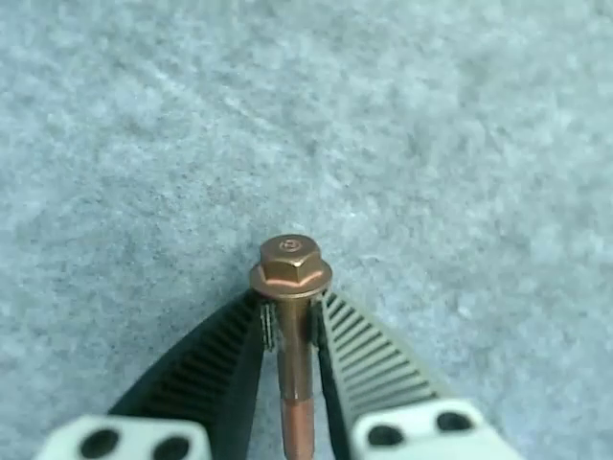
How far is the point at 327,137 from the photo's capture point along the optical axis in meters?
0.132

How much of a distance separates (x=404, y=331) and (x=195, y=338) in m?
0.081

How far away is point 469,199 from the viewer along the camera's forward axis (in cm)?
14.1

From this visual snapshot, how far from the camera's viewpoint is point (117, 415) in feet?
0.255

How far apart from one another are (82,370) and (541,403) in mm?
168

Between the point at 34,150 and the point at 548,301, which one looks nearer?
the point at 34,150

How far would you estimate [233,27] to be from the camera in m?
0.122

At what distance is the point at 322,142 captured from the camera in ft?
0.434

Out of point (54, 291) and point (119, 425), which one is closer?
point (119, 425)

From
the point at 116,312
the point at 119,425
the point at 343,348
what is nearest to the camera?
the point at 119,425

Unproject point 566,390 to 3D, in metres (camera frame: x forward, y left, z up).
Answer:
(0.164, -0.098, -0.061)

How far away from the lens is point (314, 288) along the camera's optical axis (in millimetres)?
108

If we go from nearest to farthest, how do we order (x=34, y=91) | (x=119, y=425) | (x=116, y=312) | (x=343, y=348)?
(x=119, y=425), (x=343, y=348), (x=34, y=91), (x=116, y=312)

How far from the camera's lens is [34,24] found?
0.387 feet

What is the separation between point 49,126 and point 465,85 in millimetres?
124

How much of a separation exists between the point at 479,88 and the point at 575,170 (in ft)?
0.140

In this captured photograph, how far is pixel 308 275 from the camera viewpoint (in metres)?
0.110

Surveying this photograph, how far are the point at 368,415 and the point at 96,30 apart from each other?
0.120 metres

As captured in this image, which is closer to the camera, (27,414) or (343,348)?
(343,348)

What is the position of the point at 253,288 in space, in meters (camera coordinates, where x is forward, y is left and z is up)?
(0.114, 0.014, -0.016)

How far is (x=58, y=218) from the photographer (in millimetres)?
133

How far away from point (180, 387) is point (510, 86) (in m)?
0.124

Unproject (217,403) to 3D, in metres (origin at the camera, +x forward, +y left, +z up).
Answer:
(0.083, 0.017, -0.033)
